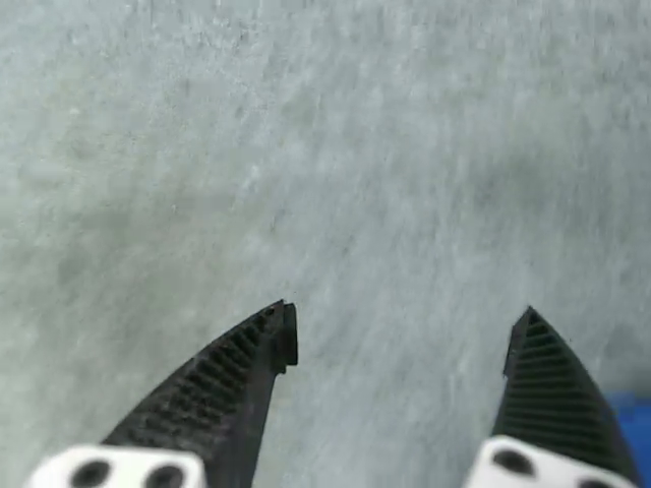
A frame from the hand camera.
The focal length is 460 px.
(1) Is the distance from the camera to pixel (95, 32) smaller than the distance from the camera to pixel (155, 435)?
1. No
2. Yes
Solution: 1
(2) Where along the depth axis is pixel (167, 69), counting from the camera?
1. 0.26 m
2. 0.75 m
3. 0.45 m
4. 0.16 m
Solution: 1
(3) How far is pixel (373, 324) from where the picture was taken?
1. 0.26 m
2. 0.48 m
3. 0.14 m
4. 0.07 m
Solution: 1
(4) Tell me the distance from the camera to pixel (574, 233).
1. 0.24 m
2. 0.36 m
3. 0.17 m
Solution: 1
(5) I want to know how far pixel (322, 427) is from the camera.
1. 0.14 m
2. 0.08 m
3. 0.04 m
4. 0.26 m
Solution: 4
